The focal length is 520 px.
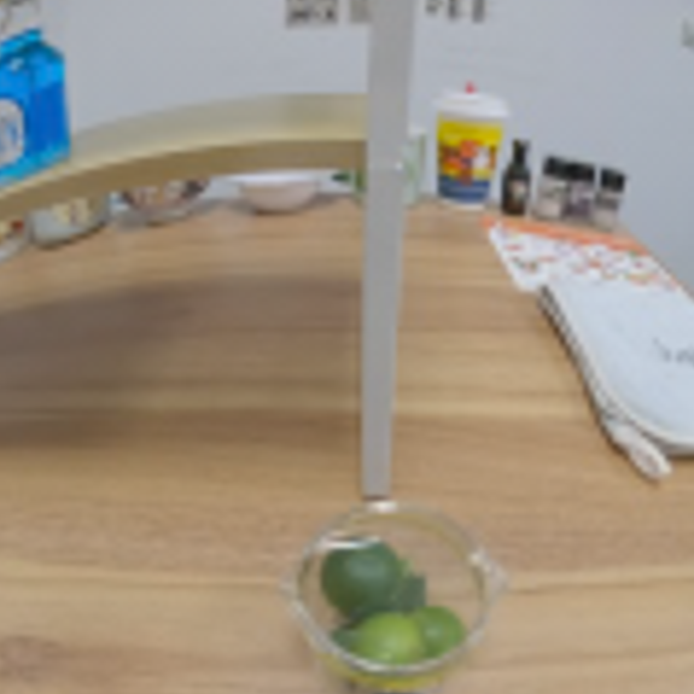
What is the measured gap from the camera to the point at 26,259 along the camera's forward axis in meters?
0.55

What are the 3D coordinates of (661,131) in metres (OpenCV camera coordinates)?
(1.242, -1.003, 1.690)

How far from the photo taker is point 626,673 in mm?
147

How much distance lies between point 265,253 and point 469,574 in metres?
0.39

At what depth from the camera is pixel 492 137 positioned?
532mm

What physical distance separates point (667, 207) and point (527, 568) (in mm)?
2261

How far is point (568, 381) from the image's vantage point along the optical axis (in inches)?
12.12

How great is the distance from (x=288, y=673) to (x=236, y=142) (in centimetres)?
18.2

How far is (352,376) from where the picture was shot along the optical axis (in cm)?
31.0

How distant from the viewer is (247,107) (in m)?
0.24

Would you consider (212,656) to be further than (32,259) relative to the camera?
No

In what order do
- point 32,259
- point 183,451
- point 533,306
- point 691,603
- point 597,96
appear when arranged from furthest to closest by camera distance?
point 597,96 > point 32,259 > point 533,306 > point 183,451 > point 691,603

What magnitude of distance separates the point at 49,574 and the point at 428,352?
10.18 inches

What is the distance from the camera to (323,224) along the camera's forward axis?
0.55m

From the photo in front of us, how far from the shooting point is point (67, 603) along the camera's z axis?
0.18 metres

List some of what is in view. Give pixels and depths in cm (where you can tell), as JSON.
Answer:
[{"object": "white post", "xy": [393, 166], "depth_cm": 14.2}, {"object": "clear bowl", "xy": [399, 597]}, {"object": "booklet", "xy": [661, 370], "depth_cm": 28.9}, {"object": "blue bottle", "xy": [20, 102]}]

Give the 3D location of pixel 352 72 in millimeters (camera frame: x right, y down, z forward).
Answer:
(-6, -1045, 1704)

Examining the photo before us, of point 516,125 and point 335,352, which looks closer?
point 335,352
